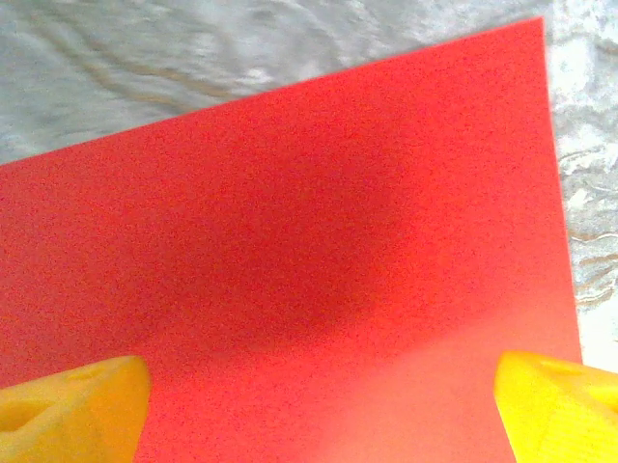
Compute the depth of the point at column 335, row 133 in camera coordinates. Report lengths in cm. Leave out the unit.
10.4
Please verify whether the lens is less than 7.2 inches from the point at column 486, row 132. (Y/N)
Y.
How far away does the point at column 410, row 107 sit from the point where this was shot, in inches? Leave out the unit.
4.1
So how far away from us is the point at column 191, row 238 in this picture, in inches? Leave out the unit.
4.2
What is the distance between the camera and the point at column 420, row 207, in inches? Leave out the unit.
4.3
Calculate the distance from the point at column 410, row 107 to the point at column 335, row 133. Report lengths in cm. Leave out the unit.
2.2
